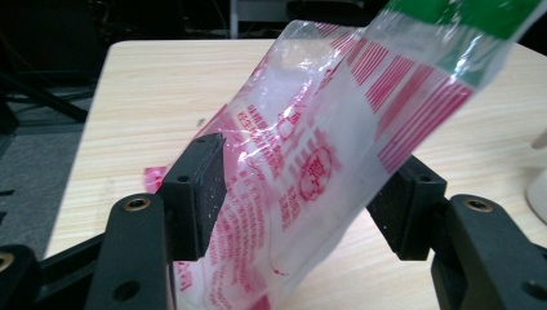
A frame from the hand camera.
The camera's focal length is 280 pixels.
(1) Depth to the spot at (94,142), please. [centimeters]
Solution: Roughly 26.0 cm from the viewpoint.
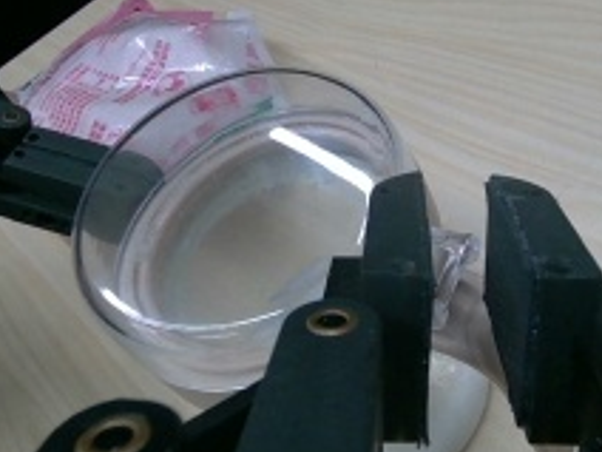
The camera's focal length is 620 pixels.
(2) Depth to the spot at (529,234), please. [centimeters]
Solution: Roughly 8.1 cm from the viewpoint.
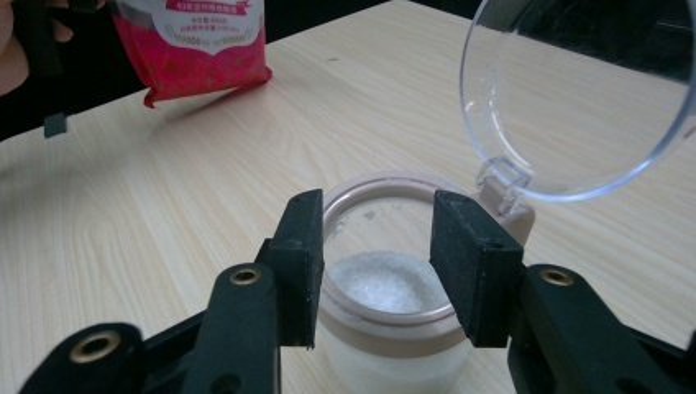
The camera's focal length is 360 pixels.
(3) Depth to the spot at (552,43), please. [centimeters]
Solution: Roughly 12.9 cm from the viewpoint.
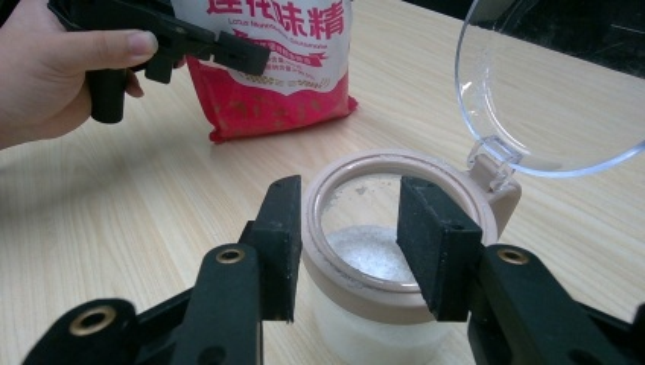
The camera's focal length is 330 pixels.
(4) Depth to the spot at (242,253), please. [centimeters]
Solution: Roughly 6.9 cm from the viewpoint.
